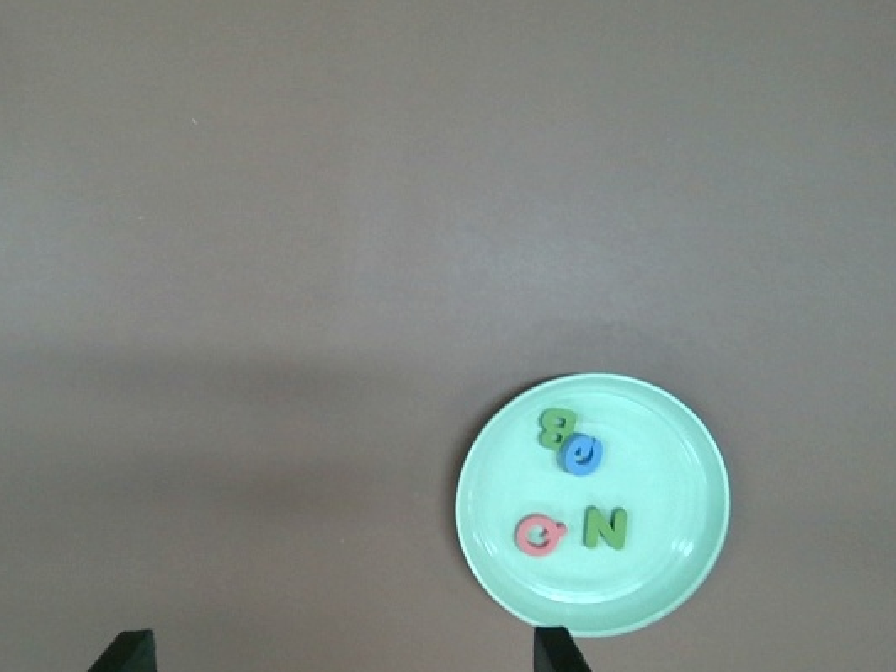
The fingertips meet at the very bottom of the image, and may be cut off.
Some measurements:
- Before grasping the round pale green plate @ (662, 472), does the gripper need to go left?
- no
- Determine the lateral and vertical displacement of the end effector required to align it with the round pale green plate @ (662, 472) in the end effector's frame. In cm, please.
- 22.1 centimetres to the right / 3.0 centimetres down
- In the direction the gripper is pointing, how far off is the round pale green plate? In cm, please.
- 32.2 centimetres
